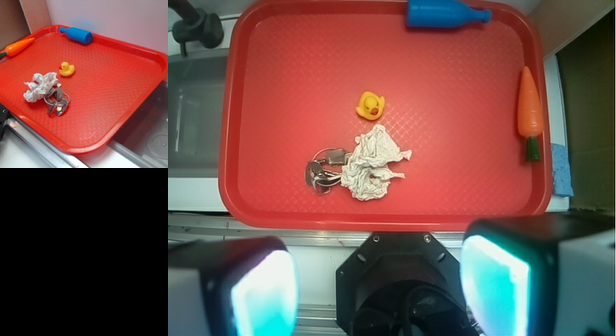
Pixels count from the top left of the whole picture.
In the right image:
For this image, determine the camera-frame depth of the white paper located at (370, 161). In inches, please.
9.6

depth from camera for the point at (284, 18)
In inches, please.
11.4

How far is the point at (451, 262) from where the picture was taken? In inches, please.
9.9

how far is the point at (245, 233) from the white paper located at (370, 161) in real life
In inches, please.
6.9

